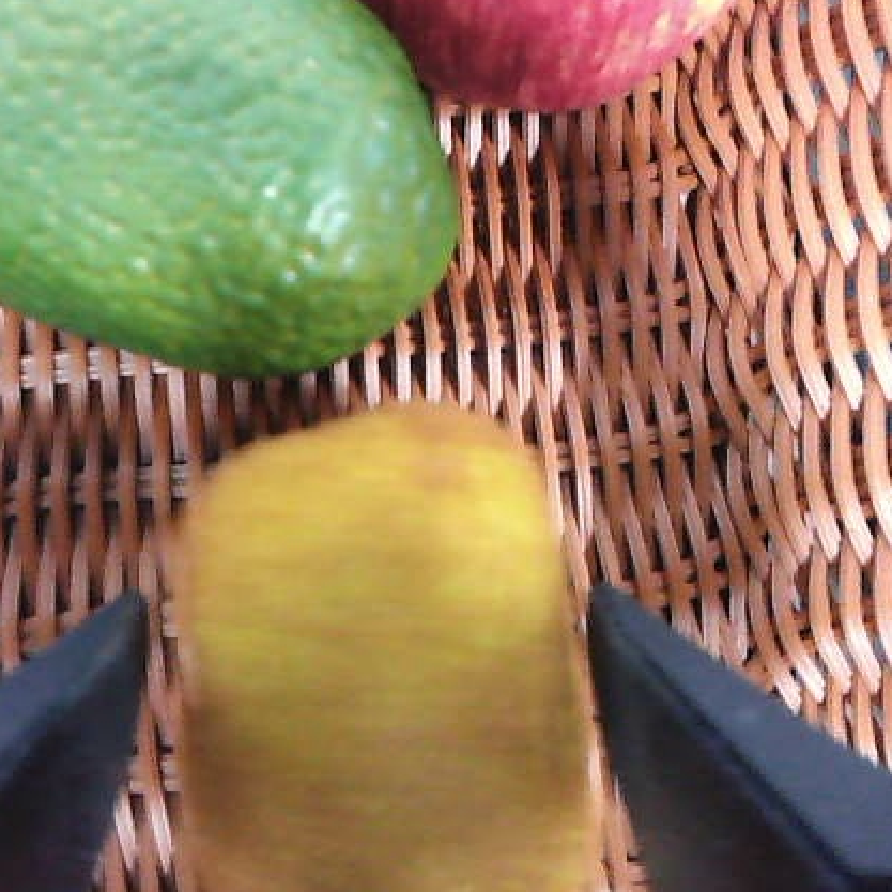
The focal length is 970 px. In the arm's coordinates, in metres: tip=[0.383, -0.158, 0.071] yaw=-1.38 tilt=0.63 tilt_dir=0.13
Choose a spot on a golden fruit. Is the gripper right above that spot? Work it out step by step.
Golden fruit: pixel (377, 649)
Going straight down, the gripper lands at: (379, 615)
Error right in the image ≈ -0.001 m
Error up in the image ≈ -0.004 m
Image right, in the arm's axes = (cos(yaw), sin(yaw)) = (cos(-1.38), sin(-1.38)) = (0.190, -0.982)
Image up, in the arm's axes = (-sin(yaw), cos(yaw)) = (0.982, 0.190)
Move = error right * image right + error up * image up = -0.001 * (0.190, -0.982) + (-0.004) * (0.982, 0.190) = (-0.004, 0.000) m
New position = tip + move = (0.383, -0.158) + (-0.004, 0.000) = (0.379, -0.158) m
Length of the move = sqrt((-0.004)^2 + 0.000^2) = 0.004 m
Lined up (within 0.02 m)? 0.004 < 0.02, so yes
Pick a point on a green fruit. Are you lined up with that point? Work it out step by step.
Green fruit: pixel (152, 133)
Going straight down, the gripper lands at: (379, 615)
Error right in the image ≈ -0.027 m
Error up in the image ≈ 0.055 m
Image right, in the arm's axes = (cos(yaw), sin(yaw)) = (cos(-1.38), sin(-1.38)) = (0.190, -0.982)
Image up, in the arm's axes = (-sin(yaw), cos(yaw)) = (0.982, 0.190)
Move = error right * image right + error up * image up = -0.027 * (0.190, -0.982) + 0.055 * (0.982, 0.190) = (0.049, 0.037) m
New position = tip + move = (0.383, -0.158) + (0.049, 0.037) = (0.432, -0.121) m
Length of the move = sqrt(0.049^2 + 0.037^2) = 0.061 m
Lined up (within 0.02 m)? 0.061 >= 0.02, so no
